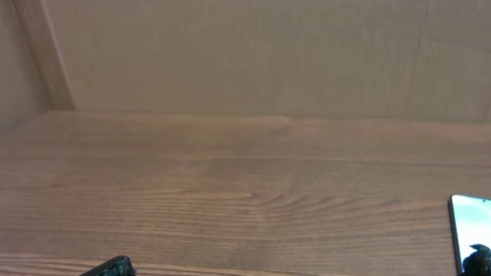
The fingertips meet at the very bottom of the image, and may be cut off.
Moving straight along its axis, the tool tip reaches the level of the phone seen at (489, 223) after 20.9 cm.
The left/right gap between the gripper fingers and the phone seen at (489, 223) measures 21.6 cm right.
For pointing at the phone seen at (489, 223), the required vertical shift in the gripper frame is down.
